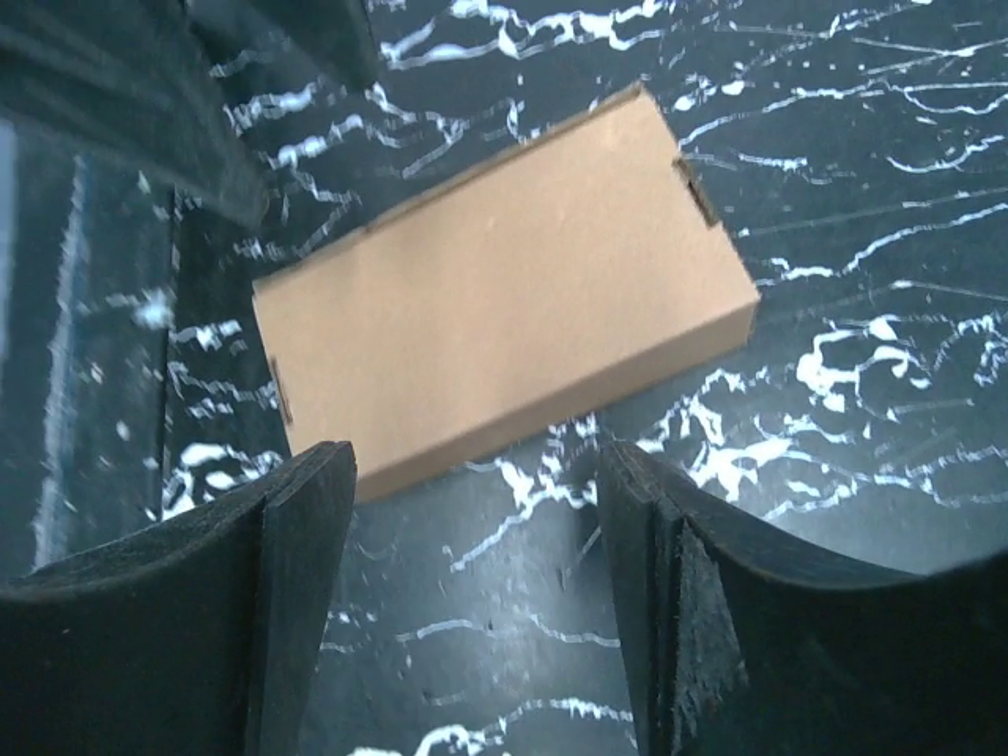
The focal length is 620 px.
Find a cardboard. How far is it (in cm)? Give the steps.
Location: (569, 274)
Edge pixels: (285, 419), (708, 205)
Size in the image = sqrt((708 - 285)^2 + (419 - 205)^2) = 474 px
Actual size ≈ 17.8 cm
Depth = focal length * actual size / size in the image = 620 * 17.8 / 474 = 23.3 cm
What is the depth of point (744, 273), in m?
0.21
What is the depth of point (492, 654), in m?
0.26
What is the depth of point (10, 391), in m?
0.36
